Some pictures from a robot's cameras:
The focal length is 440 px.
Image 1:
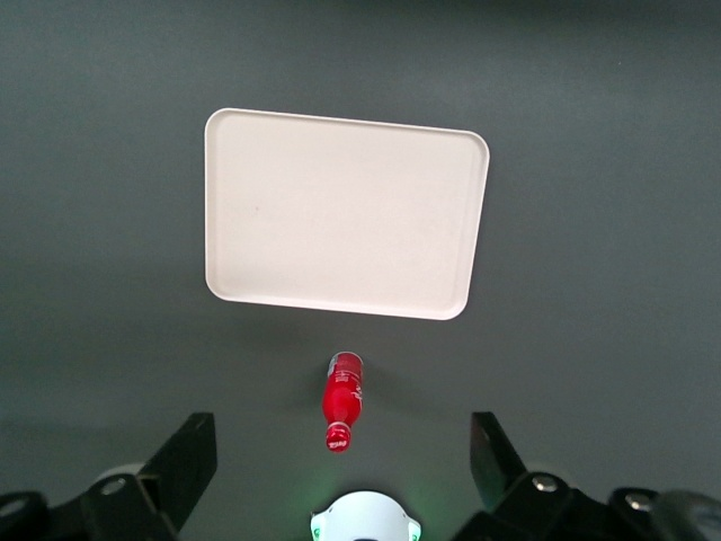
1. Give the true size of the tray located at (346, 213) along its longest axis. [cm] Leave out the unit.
38.4
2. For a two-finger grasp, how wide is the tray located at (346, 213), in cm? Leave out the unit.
27.1
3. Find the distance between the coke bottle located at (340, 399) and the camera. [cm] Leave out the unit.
55.0
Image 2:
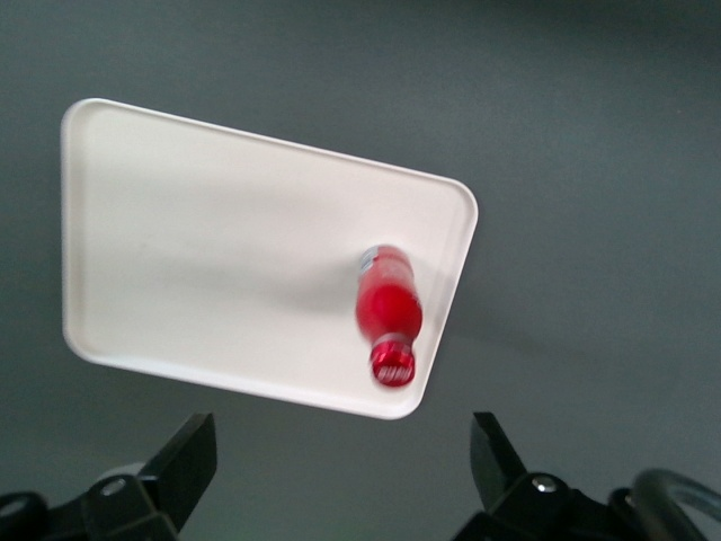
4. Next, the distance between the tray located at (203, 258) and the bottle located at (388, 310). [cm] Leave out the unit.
22.3
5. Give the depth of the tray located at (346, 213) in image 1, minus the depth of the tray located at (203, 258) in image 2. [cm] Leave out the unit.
18.1
